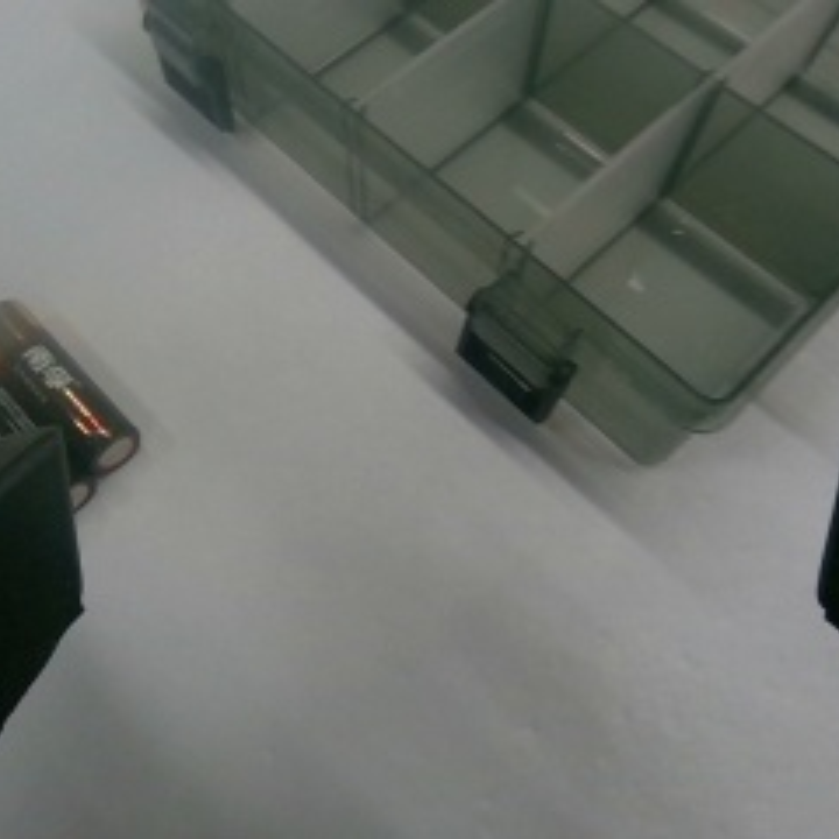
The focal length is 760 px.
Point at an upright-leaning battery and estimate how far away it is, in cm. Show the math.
Position in the image: (78, 410)
Endpoints: (33, 407), (79, 364)
Apparent span = √((79 − 33)² + (407 − 364)²) = 63 px
Real span ≈ 1.4 cm
Distance from the camera = focal length × real span / apparent span = 760 × 1.4 / 63 = 16.9 cm
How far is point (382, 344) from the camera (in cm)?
19.1
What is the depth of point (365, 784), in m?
0.15
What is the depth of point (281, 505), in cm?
17.7
